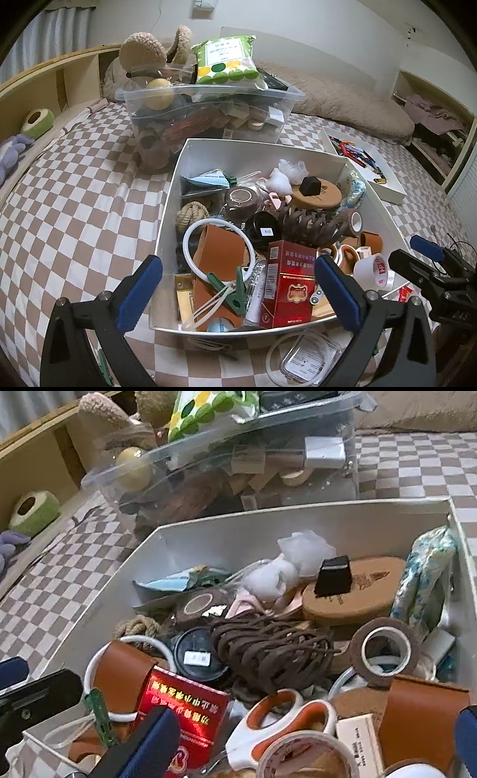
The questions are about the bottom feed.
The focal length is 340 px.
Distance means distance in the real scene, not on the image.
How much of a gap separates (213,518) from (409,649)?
0.233m

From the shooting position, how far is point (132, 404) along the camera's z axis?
1.047m

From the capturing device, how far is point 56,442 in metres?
1.015

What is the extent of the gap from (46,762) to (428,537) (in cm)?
43.3

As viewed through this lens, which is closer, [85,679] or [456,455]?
[85,679]

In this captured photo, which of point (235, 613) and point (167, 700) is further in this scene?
point (235, 613)

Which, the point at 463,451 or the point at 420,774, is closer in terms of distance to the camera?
the point at 420,774

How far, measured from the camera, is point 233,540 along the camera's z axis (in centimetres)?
35.0

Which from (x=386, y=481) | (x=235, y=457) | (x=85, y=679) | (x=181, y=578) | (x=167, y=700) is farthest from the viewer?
(x=386, y=481)

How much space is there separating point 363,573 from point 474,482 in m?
0.351

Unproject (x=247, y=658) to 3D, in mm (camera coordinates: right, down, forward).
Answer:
(5, 42, 194)

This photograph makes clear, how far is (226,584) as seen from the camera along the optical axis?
0.321 meters

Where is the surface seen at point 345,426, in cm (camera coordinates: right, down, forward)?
(11.6, -18.9, 36.0)

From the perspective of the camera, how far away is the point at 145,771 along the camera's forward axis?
84mm

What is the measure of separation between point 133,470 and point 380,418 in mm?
607

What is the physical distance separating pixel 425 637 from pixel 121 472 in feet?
1.221

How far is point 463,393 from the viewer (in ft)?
1.867

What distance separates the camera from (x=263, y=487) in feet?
1.345

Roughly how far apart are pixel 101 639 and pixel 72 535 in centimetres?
58.2

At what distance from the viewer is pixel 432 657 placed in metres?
0.211

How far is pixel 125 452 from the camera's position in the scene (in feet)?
1.328

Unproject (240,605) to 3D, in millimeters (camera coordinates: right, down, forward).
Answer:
(1, 16, 281)

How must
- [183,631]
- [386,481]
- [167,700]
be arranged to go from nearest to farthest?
1. [167,700]
2. [183,631]
3. [386,481]
